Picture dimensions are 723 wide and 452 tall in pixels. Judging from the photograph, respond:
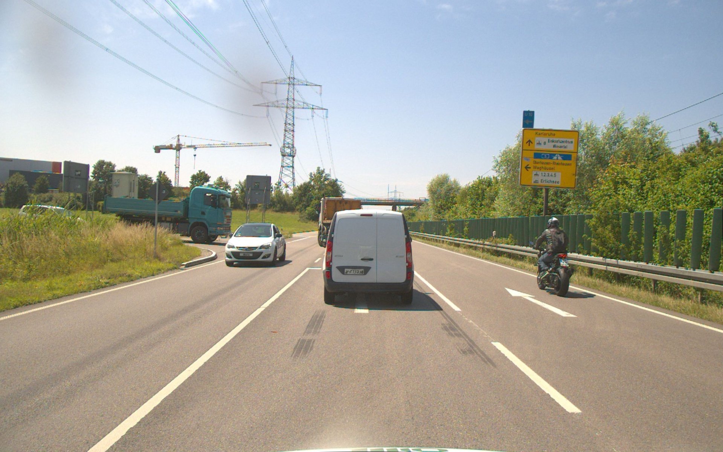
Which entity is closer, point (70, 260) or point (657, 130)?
point (70, 260)

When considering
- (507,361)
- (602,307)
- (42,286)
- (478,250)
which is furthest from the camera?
(478,250)

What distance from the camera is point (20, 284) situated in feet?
42.2

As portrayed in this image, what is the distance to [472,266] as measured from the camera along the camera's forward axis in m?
22.7

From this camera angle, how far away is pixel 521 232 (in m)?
26.1

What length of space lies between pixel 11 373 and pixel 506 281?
13.2 m

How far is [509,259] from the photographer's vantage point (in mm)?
25864

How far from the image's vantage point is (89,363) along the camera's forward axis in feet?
21.7

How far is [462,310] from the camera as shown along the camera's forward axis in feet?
36.2

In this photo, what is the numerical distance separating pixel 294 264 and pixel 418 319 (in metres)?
13.3

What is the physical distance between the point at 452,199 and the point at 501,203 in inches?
1265

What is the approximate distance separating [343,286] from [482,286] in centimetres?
538

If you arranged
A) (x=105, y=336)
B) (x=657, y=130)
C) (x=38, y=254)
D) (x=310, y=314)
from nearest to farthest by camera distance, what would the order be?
(x=105, y=336) < (x=310, y=314) < (x=38, y=254) < (x=657, y=130)

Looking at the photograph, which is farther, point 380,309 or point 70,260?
point 70,260

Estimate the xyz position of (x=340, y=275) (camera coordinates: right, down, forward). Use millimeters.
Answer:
(-510, 952, 11319)

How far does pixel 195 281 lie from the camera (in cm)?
1572

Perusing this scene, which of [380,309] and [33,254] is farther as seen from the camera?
[33,254]

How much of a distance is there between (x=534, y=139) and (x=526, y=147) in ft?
1.68

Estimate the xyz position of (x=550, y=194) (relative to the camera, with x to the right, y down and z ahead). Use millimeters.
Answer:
(9123, -1345, 30297)

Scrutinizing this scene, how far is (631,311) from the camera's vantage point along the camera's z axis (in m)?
11.3

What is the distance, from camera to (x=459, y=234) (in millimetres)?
42004

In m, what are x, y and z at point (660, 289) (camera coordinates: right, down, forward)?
(6.89, 1.50, 14.28)

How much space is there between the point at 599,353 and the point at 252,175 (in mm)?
51836
